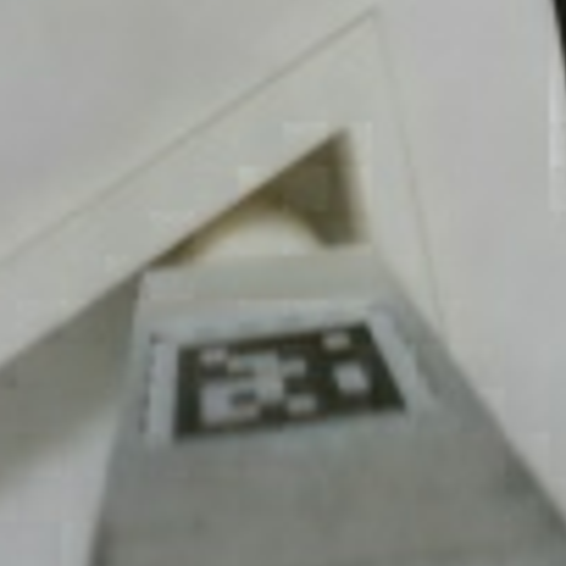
In this photo, does the spot at (x=468, y=280) lie less than 2.3 inches from the point the shot was taken from? True or false? false
Compute the depth of the spot at (x=430, y=202) in camera coordinates. 4.6 inches
Where along the depth axis is the spot at (x=502, y=246), counting from the camera? 4.6 inches
Please tell me the depth of the spot at (x=468, y=224) as seen from the camera. 4.6 inches
What's the 3D distance the spot at (x=147, y=163) to the spot at (x=396, y=219)? 1.3 inches
How far does the camera sit from the spot at (x=396, y=219)? 4.6 inches
Where along the depth axis is the spot at (x=352, y=124), counting from the camera? 4.5 inches
From where this photo was taken, how far away is the spot at (x=147, y=163)? 4.6 inches
